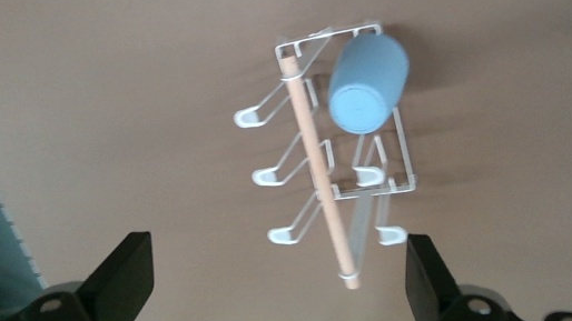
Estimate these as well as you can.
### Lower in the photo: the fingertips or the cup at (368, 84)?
the fingertips

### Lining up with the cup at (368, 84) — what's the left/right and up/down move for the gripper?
67 millimetres to the right, 53 millimetres up

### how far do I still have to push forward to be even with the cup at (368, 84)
~232 millimetres

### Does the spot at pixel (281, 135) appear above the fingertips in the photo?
yes

